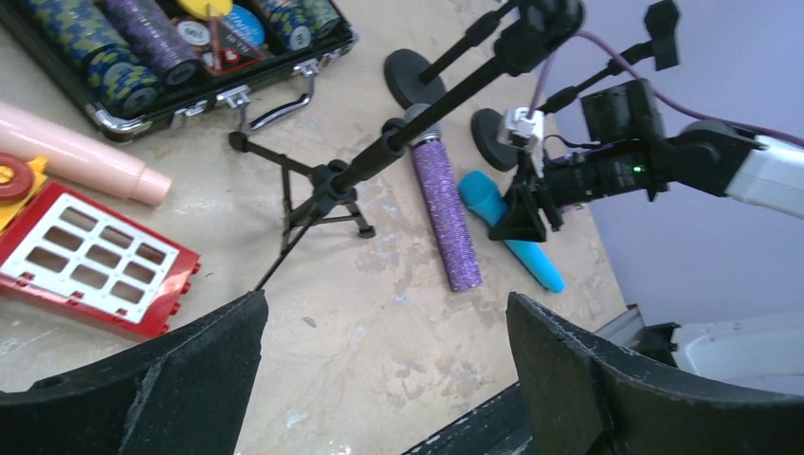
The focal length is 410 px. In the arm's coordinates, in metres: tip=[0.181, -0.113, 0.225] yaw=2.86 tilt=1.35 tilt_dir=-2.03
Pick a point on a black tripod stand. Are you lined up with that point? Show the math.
Black tripod stand: pixel (548, 24)
Going straight down, the gripper lands at: (213, 362)
Gap right in the image ~ 0.035 m
Gap up in the image ~ 0.111 m
Image right, in the arm's axes = (cos(yaw), sin(yaw)) = (cos(2.86), sin(2.86)) = (-0.961, 0.278)
Image up, in the arm's axes = (-sin(yaw), cos(yaw)) = (-0.278, -0.961)
Move = gap right * image right + gap up * image up = 0.035 * (-0.961, 0.278) + 0.111 * (-0.278, -0.961) = (-0.064, -0.097) m
Goal = tip + move = (0.181, -0.113) + (-0.064, -0.097) = (0.117, -0.210) m
Distance to move = sqrt((-0.064)**2 + (-0.097)**2) = 0.116 m
Lined up (within 0.02 m)? 0.116 >= 0.02, so no
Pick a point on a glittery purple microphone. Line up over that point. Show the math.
Glittery purple microphone: pixel (428, 149)
Going straight down, the gripper lands at: (213, 362)
Gap right in the image ~ 0.188 m
Gap up in the image ~ 0.264 m
Image right, in the arm's axes = (cos(yaw), sin(yaw)) = (cos(2.86), sin(2.86)) = (-0.961, 0.278)
Image up, in the arm's axes = (-sin(yaw), cos(yaw)) = (-0.278, -0.961)
Move = gap right * image right + gap up * image up = 0.188 * (-0.961, 0.278) + 0.264 * (-0.278, -0.961) = (-0.254, -0.201) m
Goal = tip + move = (0.181, -0.113) + (-0.254, -0.201) = (-0.073, -0.314) m
Distance to move = sqrt((-0.254)**2 + (-0.201)**2) = 0.324 m
Lined up to begin with (within 0.02 m)? 0.324 >= 0.02, so no
